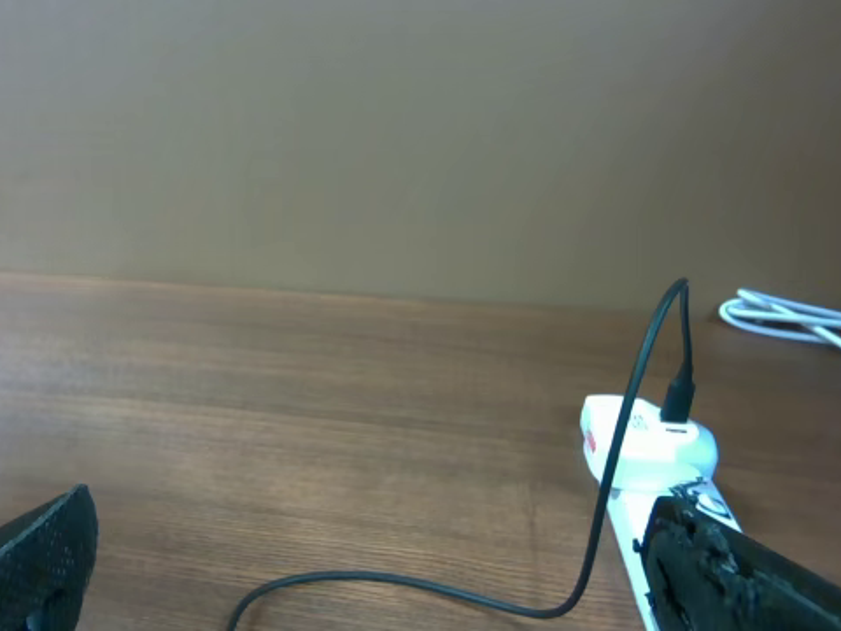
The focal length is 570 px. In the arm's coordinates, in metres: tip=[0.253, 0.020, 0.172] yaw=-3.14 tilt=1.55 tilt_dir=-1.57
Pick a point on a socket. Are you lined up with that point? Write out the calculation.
Socket: at (647, 447)
Spot straight below the gripper: below the picture
Error right in the picture ≈ 0.162 m
Error up in the picture ≈ 0.193 m
Picture right, in the arm's axes = (cos(yaw), sin(yaw)) = (cos(-3.14), sin(-3.14)) = (-1.000, -0.002)
Picture up, in the arm's axes = (-sin(yaw), cos(yaw)) = (0.002, -1.000)
Move = error right * picture right + error up * picture up = 0.162 * (-1.000, -0.002) + 0.193 * (0.002, -1.000) = (-0.162, -0.193) m
Goal = tip + move = (0.253, 0.020) + (-0.162, -0.193) = (0.091, -0.173) m
Distance to move = sqrt((-0.162)^2 + (-0.193)^2) = 0.252 m
Lined up (within 0.02 m)? 0.252 >= 0.02, so no
